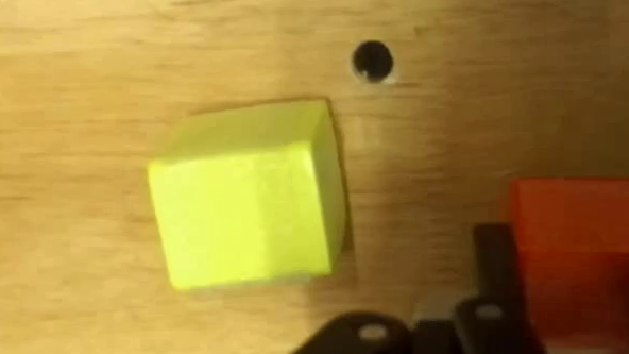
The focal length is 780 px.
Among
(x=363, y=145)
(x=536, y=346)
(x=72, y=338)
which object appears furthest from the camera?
(x=72, y=338)

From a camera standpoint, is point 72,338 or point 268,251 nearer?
point 268,251

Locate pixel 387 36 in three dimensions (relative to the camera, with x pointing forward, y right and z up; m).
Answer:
(0.177, 0.017, 0.031)

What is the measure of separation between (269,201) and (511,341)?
0.207 ft

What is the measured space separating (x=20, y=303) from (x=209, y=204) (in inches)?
2.92

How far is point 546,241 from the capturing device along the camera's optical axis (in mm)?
148

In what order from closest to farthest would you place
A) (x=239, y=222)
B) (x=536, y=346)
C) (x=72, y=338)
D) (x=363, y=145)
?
(x=536, y=346) < (x=239, y=222) < (x=363, y=145) < (x=72, y=338)

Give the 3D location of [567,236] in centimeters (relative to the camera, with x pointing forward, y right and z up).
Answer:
(14.9, 5.0, -1.2)

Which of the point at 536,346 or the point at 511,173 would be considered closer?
the point at 536,346

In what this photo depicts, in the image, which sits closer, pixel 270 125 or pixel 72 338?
pixel 270 125

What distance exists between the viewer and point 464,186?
0.181 meters

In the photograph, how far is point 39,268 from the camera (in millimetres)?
205

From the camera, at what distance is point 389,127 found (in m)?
0.181

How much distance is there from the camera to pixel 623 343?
14.8 centimetres

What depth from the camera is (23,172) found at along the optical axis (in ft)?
0.655

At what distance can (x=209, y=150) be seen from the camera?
162 millimetres

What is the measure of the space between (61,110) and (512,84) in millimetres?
104

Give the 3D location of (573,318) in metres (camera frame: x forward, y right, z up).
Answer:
(0.149, 0.051, -0.028)

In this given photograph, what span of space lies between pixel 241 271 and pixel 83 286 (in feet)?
0.191

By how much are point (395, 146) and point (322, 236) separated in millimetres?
34

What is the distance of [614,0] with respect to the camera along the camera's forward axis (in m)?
0.166

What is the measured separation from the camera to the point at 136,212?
0.646ft

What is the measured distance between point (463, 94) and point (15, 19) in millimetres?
102
